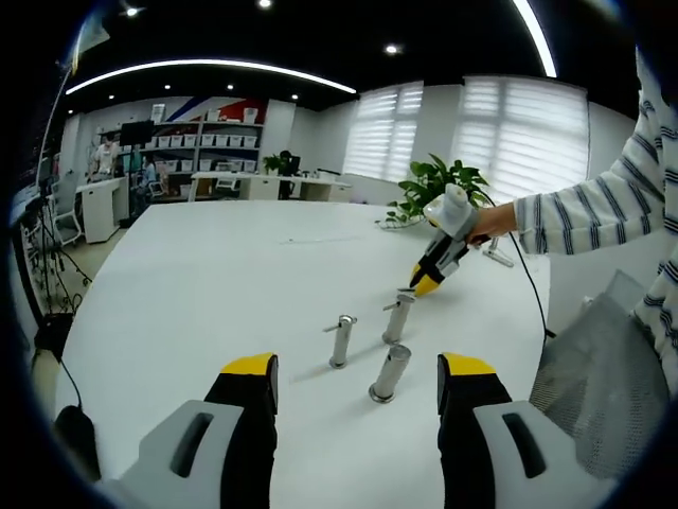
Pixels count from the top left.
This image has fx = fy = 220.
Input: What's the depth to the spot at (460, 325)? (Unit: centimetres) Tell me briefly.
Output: Looking through the camera, the spot at (460, 325) is about 33.7 cm away.
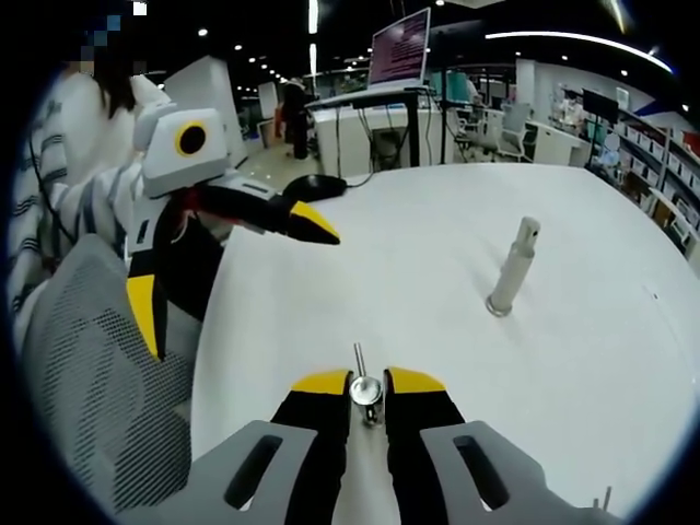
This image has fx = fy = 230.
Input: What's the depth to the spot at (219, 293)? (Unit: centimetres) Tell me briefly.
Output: Looking through the camera, the spot at (219, 293) is about 22.5 cm away.
